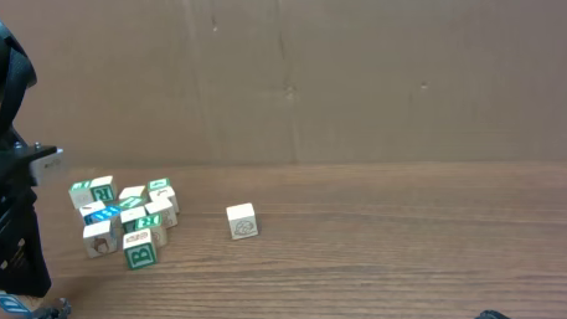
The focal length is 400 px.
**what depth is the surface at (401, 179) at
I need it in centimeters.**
55.8cm

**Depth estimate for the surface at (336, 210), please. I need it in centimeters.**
50.3cm

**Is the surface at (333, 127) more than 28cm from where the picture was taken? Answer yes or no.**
Yes

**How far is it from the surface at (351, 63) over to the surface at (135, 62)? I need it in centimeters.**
34.9cm

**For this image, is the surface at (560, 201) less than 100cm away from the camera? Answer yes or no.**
Yes

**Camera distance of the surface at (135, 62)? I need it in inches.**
26.1in

